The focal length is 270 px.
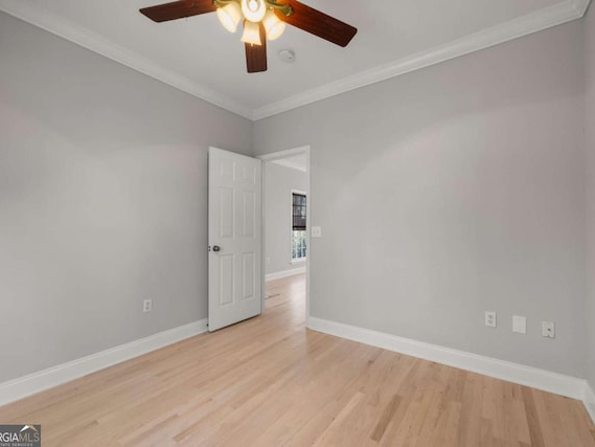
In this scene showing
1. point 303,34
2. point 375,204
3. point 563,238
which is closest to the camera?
point 563,238

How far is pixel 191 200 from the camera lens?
303 cm

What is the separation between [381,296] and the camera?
2.66 metres

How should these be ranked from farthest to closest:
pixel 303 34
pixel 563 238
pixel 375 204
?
pixel 375 204 → pixel 303 34 → pixel 563 238

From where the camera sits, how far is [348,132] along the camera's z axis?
9.49 ft

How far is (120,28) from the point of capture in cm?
221

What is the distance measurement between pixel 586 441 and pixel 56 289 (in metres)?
3.54

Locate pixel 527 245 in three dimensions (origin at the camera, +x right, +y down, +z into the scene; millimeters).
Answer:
(1728, 165, 1958)

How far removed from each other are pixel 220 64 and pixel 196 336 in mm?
2802

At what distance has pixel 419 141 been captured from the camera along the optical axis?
2.45m

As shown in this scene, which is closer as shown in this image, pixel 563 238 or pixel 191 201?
pixel 563 238

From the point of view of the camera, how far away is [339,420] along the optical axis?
1660mm

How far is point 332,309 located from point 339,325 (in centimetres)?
18

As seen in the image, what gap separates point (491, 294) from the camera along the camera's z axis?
209 cm

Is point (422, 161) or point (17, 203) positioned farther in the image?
point (422, 161)

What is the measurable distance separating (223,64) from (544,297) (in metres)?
3.35

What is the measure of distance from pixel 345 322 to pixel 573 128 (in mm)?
2474

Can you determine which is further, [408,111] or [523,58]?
[408,111]

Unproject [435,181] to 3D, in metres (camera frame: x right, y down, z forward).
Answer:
(1.23, -0.37, 2.36)

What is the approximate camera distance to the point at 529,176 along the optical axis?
6.40 feet

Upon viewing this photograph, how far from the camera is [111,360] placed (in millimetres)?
2388

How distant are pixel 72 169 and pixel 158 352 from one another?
176cm

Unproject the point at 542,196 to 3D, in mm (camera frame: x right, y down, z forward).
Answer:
(1793, -199, 1906)
